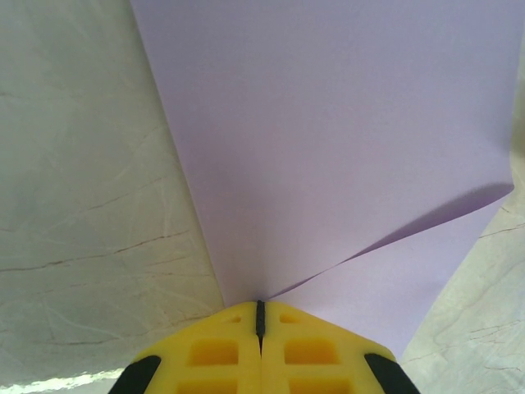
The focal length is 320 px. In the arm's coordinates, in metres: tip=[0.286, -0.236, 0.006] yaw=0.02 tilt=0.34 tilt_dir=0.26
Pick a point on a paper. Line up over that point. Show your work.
Paper: pixel (340, 127)
Where the gripper would land: (260, 319)
Offset right in the picture ≈ 0.020 m
Offset up in the picture ≈ 0.054 m
Picture right, in the arm's axes = (cos(yaw), sin(yaw)) = (cos(0.02), sin(0.02)) = (1.000, 0.020)
Picture up, in the arm's axes = (-sin(yaw), cos(yaw)) = (-0.020, 1.000)
Move = offset right · picture right + offset up · picture up = 0.020 · (1.000, 0.020) + 0.054 · (-0.020, 1.000) = (0.019, 0.054) m
Goal = tip + move = (0.286, -0.236) + (0.019, 0.054) = (0.305, -0.182) m
Distance to move = √(0.019² + 0.054²) = 0.057 m
Already lined up (within 0.02 m)? 0.057 ≥ 0.02, so no
